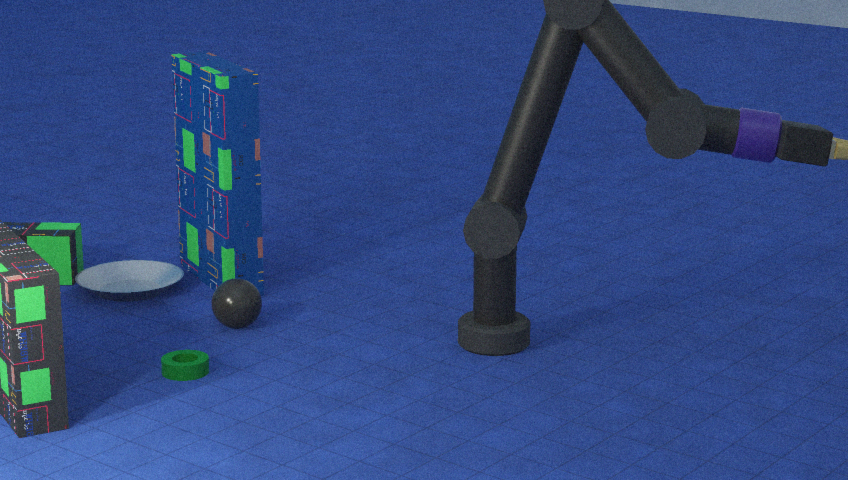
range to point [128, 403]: 1.9m
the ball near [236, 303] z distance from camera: 2.1m
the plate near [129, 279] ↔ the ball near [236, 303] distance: 0.3m
